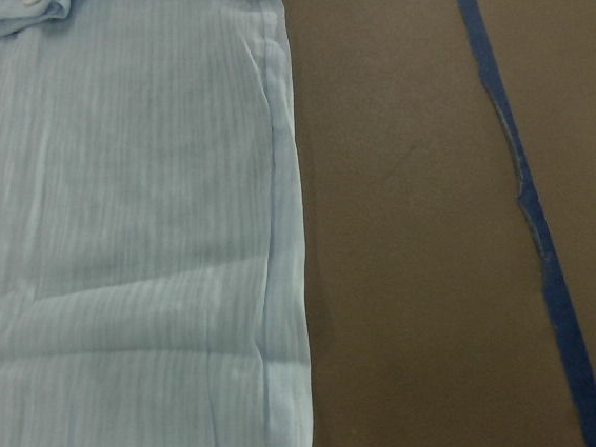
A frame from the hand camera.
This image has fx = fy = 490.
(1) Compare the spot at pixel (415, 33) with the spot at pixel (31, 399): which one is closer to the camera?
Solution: The spot at pixel (31, 399).
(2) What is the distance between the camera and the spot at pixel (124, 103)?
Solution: 25.9 cm.
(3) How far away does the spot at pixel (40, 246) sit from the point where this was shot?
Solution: 23.1 cm.
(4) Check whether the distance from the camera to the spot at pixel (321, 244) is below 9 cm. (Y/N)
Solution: N.
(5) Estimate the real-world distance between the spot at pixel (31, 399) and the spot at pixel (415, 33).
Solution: 24.8 cm.
